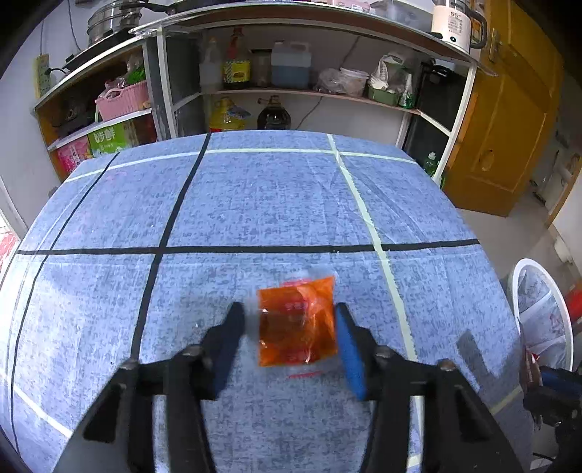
How far from the camera would you say the surface at 259,306 is (m)? Answer in a sentence.
It's roughly 0.120 metres from the lens.
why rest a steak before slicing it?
So it keeps its juices.
I'm trying to tell which is farther from the camera, the surface at 316,122 or the surface at 152,101. Answer in a sentence.
The surface at 316,122 is the more distant one.
Tell me which of the orange sauce packet near 297,322 and the blue tablecloth near 255,204 is more distant from the lens. Tell me briefly.
The blue tablecloth, I'd say.
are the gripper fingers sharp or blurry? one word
Blurry.
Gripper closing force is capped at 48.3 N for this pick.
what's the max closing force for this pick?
The closing force is capped at 48.3 N.
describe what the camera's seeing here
A gripper is over a blue striped table with a small orange-red square item on it, and there are kitchen shelves with bottles and containers behind.
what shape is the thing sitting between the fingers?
It's roughly square.
The surface at 314,130 and the surface at 474,310: which one is nearer to the camera? Answer in a sentence.
That would be the surface at 474,310.
